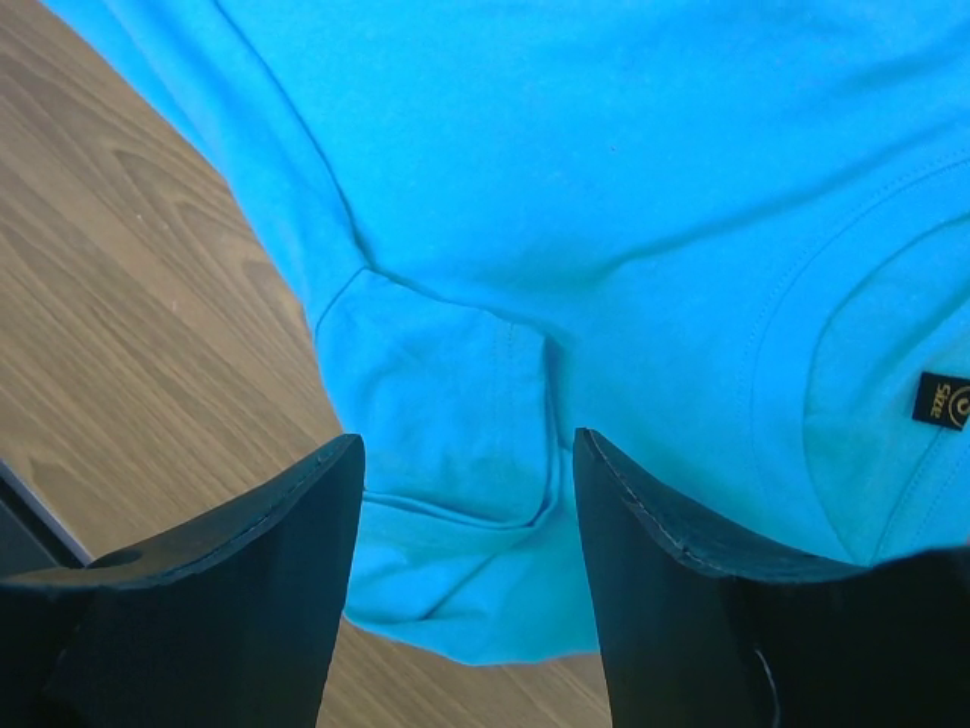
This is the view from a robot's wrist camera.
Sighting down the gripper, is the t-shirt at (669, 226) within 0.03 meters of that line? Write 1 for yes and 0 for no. 0
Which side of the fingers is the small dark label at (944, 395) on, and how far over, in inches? 5.9 inches right to line up with the small dark label at (944, 395).
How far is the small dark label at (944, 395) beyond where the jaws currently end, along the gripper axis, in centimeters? The small dark label at (944, 395): 3.2 centimeters.
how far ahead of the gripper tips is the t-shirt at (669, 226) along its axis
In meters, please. Estimated 0.088 meters.
